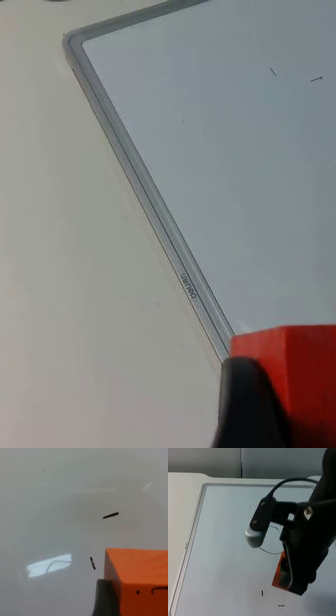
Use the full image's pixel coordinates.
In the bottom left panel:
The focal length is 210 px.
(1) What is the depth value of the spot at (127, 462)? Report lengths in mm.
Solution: 178 millimetres
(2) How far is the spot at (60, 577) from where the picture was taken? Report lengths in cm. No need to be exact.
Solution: 20 centimetres
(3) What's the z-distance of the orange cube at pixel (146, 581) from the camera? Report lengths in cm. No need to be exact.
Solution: 9 centimetres
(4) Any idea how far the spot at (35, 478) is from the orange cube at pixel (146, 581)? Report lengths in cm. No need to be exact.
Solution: 13 centimetres
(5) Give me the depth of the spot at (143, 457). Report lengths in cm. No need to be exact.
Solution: 18 centimetres
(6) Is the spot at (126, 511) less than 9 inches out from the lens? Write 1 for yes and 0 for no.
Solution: 1
